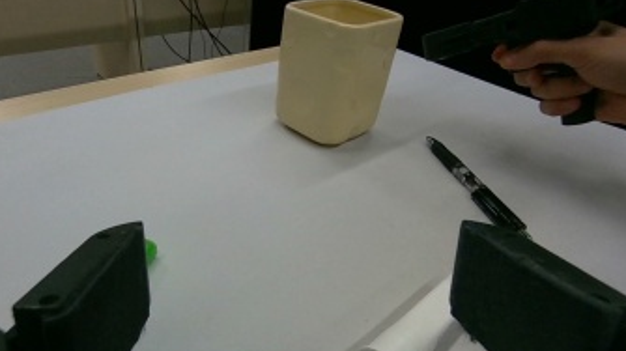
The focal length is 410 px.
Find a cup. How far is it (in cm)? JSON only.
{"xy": [337, 70], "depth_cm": 34.1}
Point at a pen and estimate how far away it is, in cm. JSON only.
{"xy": [475, 187], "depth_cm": 34.2}
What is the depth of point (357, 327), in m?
0.23
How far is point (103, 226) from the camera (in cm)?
28.4
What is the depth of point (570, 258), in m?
0.30
